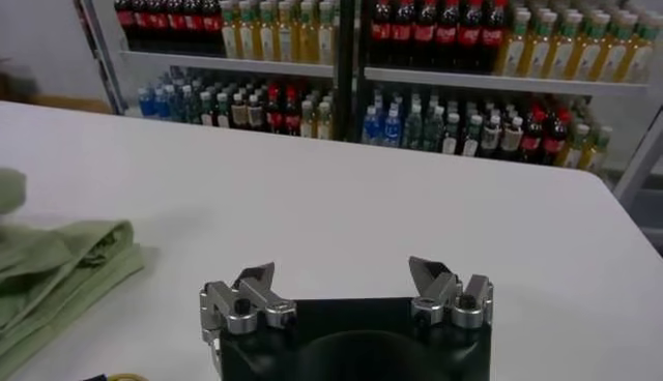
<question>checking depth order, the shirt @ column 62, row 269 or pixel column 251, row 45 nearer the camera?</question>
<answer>the shirt @ column 62, row 269</answer>
